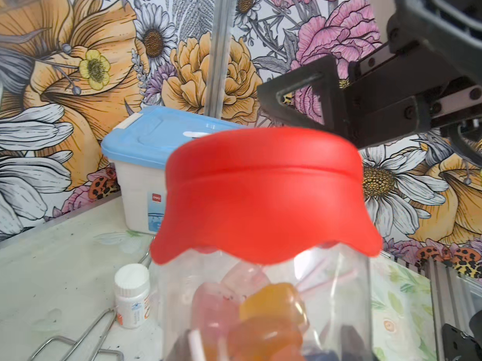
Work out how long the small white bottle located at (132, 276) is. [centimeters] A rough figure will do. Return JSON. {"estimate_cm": 9}
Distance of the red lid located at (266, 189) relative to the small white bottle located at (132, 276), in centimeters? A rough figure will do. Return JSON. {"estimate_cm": 36}
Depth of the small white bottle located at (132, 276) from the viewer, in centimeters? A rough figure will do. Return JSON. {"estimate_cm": 35}
